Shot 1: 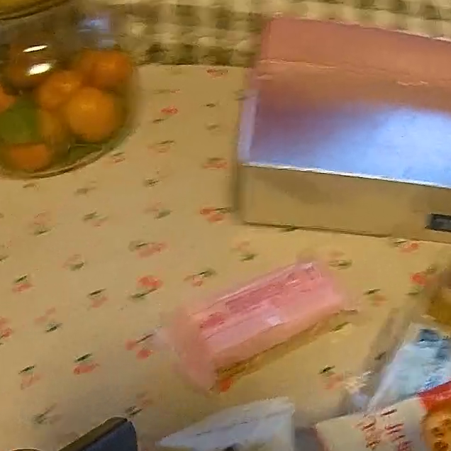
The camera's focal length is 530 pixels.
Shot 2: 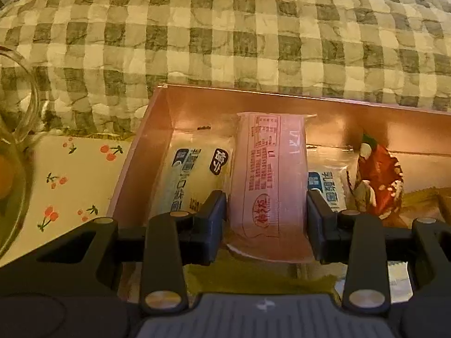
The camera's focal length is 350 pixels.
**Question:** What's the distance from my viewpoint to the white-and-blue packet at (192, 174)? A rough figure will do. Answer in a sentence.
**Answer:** The camera is separated from the white-and-blue packet at (192, 174) by 19 cm.

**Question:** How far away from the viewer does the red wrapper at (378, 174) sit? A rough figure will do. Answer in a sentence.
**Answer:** By my estimate, the red wrapper at (378, 174) is 19 cm from the camera.

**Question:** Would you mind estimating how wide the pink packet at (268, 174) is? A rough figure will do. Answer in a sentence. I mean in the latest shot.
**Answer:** The width of the pink packet at (268, 174) is 3 cm.

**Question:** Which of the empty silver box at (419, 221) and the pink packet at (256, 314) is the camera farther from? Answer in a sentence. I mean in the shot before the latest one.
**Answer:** Of the empty silver box at (419, 221) and the pink packet at (256, 314), the more remote from the camera is the empty silver box.

